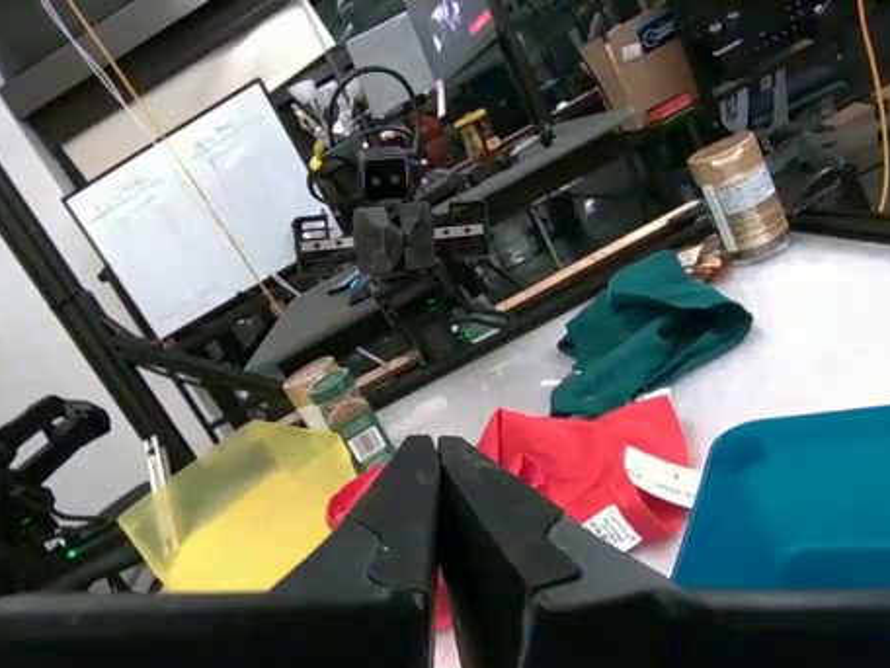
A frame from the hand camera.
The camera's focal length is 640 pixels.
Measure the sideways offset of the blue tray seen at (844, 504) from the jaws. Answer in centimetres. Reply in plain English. For the fingers to line up with the blue tray, the hand should shift 19.6 cm to the right.
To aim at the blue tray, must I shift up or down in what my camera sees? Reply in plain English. In the camera picture, the vertical way to aim at the blue tray is down.
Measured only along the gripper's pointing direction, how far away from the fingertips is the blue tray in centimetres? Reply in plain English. Moving straight along its axis, the tool tip reaches the level of the blue tray after 14.5 cm.
